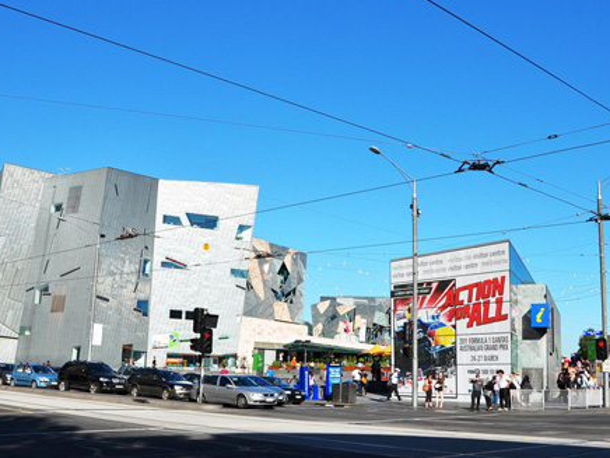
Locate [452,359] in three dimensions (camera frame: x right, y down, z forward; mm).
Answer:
(8172, 7226, 42460)

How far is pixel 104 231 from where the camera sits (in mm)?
65028

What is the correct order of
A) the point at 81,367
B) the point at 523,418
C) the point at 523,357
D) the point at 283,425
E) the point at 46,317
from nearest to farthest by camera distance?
the point at 283,425, the point at 523,418, the point at 81,367, the point at 523,357, the point at 46,317

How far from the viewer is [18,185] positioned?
70.5 m

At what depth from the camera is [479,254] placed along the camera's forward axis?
4212cm

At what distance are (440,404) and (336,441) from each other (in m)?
19.9

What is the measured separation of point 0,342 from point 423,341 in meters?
43.4

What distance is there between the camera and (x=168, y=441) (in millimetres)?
15619

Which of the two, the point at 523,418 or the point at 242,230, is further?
the point at 242,230

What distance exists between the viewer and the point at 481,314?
135 ft

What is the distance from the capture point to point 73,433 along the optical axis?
16736mm

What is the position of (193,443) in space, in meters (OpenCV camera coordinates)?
(-2.28, 4.39, 15.49)

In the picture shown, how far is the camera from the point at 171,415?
2378 cm

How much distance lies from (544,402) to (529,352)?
8.40 m

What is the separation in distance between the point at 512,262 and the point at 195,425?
26.5 metres

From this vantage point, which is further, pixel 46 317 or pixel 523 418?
pixel 46 317

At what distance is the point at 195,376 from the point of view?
38.7 metres

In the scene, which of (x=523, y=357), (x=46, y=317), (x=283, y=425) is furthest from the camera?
(x=46, y=317)

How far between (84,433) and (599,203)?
26.0 meters

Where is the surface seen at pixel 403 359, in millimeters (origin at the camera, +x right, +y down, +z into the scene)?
(6472, 8569, 50235)

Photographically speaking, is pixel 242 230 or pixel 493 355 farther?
pixel 242 230

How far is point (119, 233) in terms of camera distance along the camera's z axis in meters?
66.9

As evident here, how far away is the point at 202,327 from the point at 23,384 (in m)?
18.5
